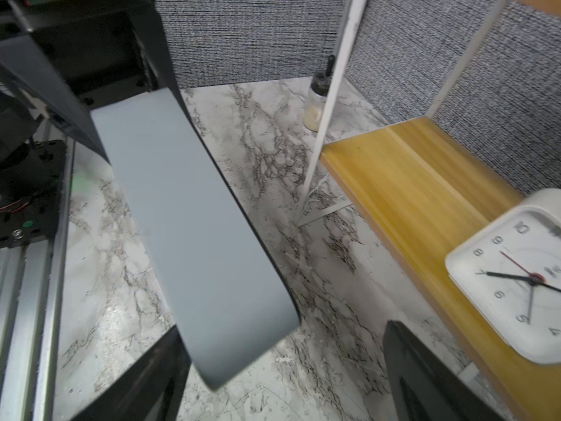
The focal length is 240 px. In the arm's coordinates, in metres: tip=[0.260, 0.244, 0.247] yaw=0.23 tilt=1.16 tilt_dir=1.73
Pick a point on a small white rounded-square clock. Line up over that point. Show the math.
Small white rounded-square clock: pixel (543, 271)
Where the gripper would land: (289, 338)
Offset right in the picture ~ 0.177 m
Offset up in the picture ~ 0.049 m
Picture right, in the arm's axes = (cos(yaw), sin(yaw)) = (cos(0.23), sin(0.23)) = (0.974, 0.228)
Picture up, in the arm's axes = (-sin(yaw), cos(yaw)) = (-0.228, 0.974)
Move = offset right * picture right + offset up * picture up = 0.177 * (0.974, 0.228) + 0.049 * (-0.228, 0.974) = (0.161, 0.088) m
Target = tip + move = (0.260, 0.244) + (0.161, 0.088) = (0.421, 0.332) m
Distance to move = sqrt(0.161**2 + 0.088**2) = 0.183 m
Lined up before moving (within 0.02 m)? 0.183 >= 0.02, so no
